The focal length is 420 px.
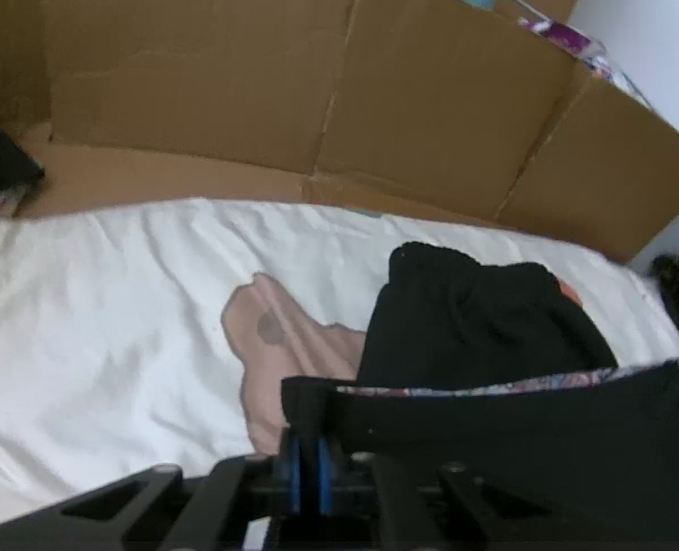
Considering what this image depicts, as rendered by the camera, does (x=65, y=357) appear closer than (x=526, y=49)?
Yes

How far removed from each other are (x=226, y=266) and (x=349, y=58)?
0.22 metres

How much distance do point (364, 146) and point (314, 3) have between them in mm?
150

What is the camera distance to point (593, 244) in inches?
17.80

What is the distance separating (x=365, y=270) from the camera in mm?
309

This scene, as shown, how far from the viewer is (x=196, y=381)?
206mm

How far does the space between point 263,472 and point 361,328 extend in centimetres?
18.0

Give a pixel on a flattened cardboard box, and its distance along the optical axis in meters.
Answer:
(309, 101), 0.361 meters

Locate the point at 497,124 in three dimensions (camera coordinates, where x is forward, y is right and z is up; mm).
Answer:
(367, 156, 152)

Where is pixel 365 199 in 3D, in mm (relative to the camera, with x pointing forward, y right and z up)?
(408, 26, 77)

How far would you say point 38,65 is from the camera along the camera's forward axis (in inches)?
11.52

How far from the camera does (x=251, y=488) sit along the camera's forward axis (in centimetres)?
8.2

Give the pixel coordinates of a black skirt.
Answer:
[523, 449]

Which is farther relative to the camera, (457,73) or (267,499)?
(457,73)

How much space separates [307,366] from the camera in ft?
0.74

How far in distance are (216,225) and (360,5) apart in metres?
0.22

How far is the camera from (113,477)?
0.15 metres

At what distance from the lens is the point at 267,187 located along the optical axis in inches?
15.03

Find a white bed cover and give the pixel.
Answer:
[83, 337]

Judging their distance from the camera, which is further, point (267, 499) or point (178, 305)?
point (178, 305)
